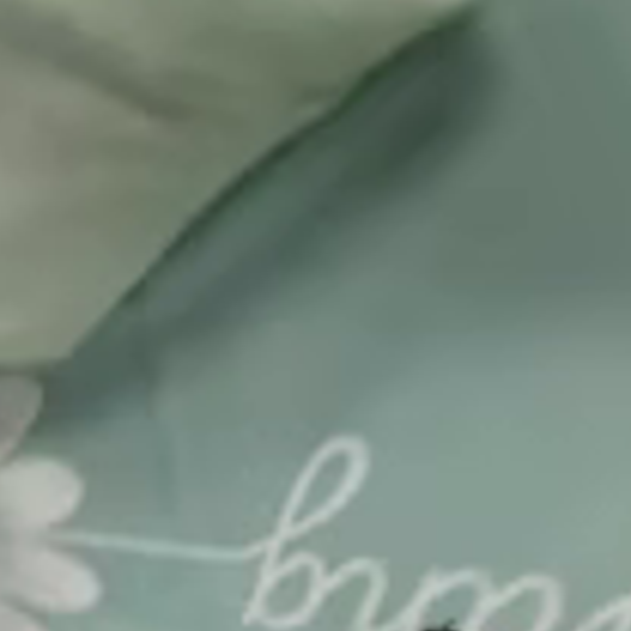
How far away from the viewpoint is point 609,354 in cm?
21.0

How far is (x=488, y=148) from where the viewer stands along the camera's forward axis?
0.697ft

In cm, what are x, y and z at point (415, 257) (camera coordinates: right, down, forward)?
(1.5, -0.9, 22.2)

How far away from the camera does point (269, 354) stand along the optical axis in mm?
241

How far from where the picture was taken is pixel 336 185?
0.227 metres

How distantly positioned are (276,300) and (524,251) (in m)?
0.045

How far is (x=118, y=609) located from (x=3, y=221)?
8.3 cm

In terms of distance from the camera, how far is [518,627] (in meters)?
0.227

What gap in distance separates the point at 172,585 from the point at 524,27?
0.123 m

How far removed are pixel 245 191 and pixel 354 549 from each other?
2.53 inches

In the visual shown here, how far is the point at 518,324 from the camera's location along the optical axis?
216 millimetres

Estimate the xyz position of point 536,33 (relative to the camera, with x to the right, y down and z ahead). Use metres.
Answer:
(0.031, -0.040, 0.205)

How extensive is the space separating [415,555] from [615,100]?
0.081 metres

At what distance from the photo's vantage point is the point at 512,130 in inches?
8.27

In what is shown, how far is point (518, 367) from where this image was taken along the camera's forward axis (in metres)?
0.217

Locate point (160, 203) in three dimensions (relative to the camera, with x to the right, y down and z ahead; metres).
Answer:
(-0.027, -0.020, 0.244)

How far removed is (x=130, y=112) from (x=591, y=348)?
85mm

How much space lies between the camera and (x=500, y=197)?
0.213 metres
